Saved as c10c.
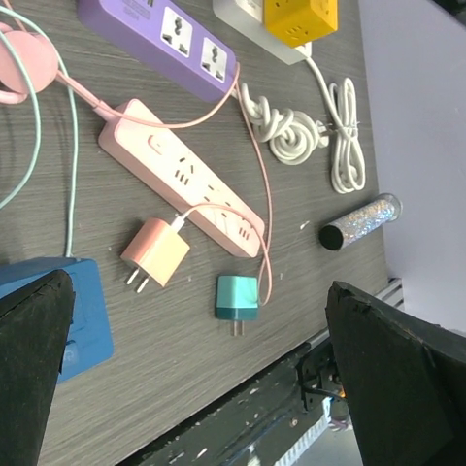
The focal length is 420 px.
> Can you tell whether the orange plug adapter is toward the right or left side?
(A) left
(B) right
(A)
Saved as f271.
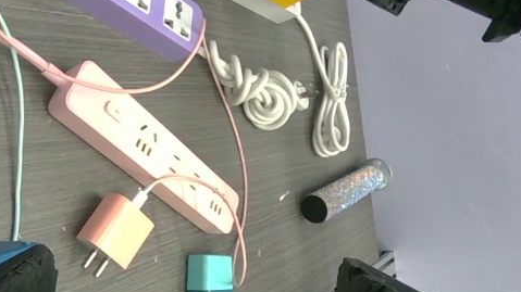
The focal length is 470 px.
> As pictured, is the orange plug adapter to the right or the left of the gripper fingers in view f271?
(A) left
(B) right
(A)
